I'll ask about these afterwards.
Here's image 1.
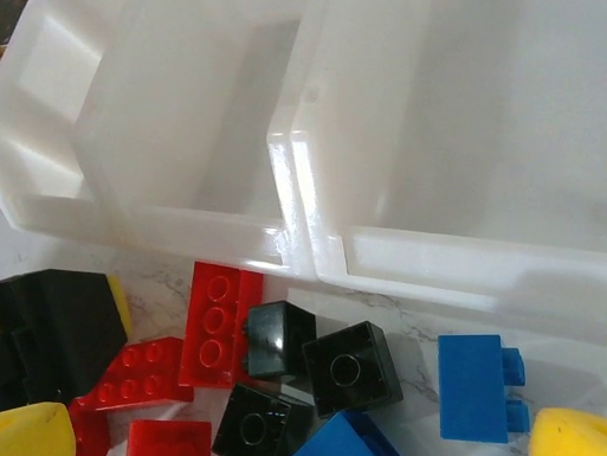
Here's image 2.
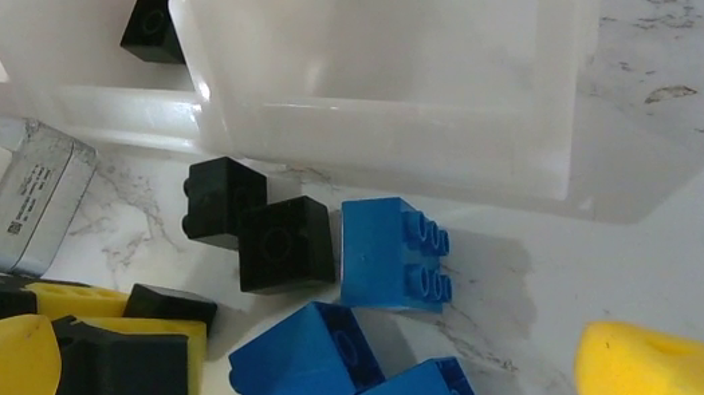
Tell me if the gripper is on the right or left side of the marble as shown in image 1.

Left.

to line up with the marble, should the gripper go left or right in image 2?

Right.

